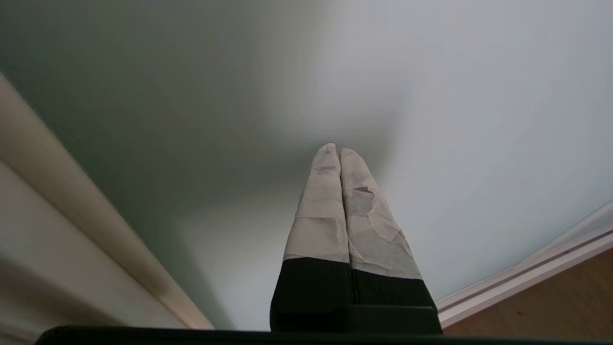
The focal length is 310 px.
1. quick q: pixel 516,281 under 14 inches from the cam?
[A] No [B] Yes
A
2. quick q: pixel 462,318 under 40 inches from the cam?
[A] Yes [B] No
A
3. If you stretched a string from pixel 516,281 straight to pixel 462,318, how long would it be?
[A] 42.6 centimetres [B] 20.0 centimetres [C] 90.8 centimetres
B
